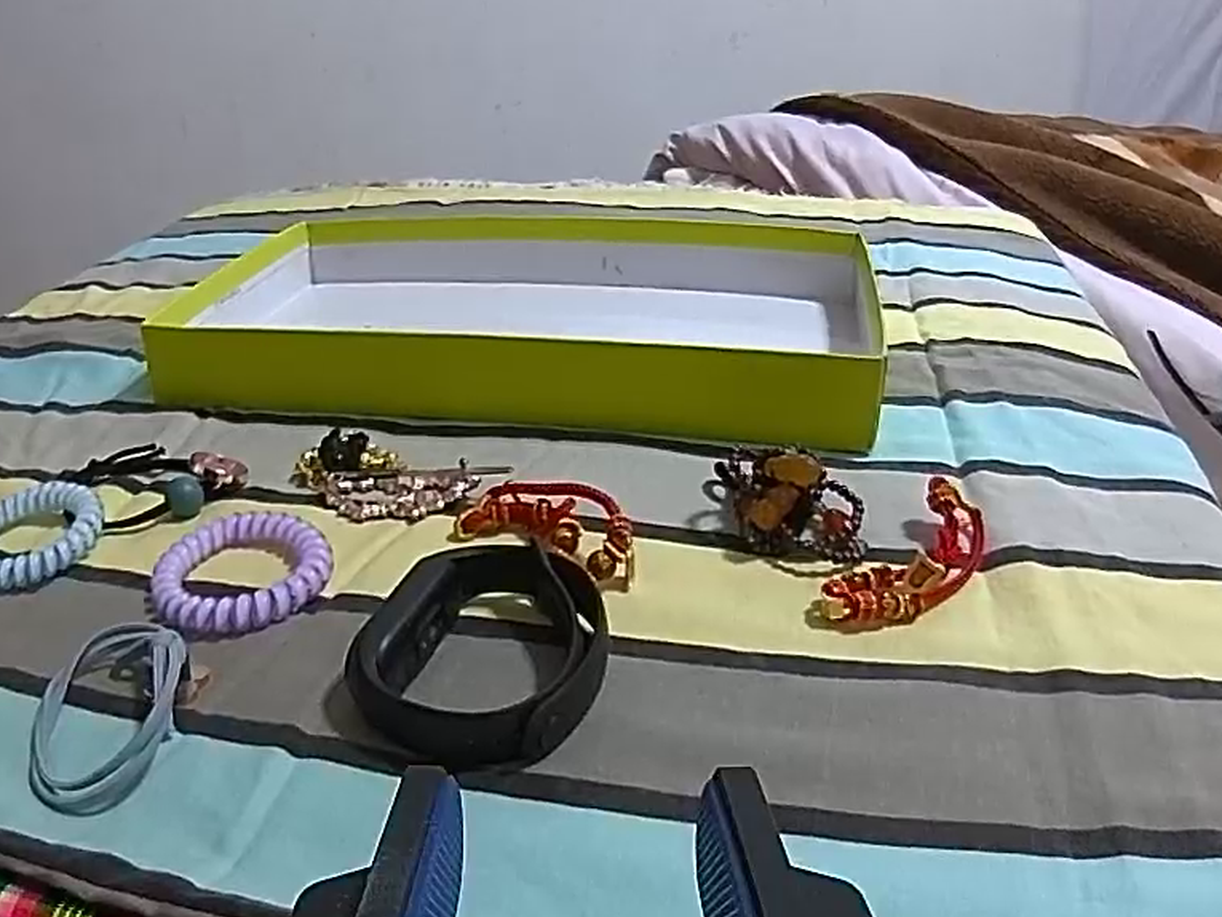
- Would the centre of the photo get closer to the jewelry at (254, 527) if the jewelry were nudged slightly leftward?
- No
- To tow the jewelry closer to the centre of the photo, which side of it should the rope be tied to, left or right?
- Right
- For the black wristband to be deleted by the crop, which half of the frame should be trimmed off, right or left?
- Left
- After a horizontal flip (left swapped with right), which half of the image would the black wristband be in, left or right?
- Right
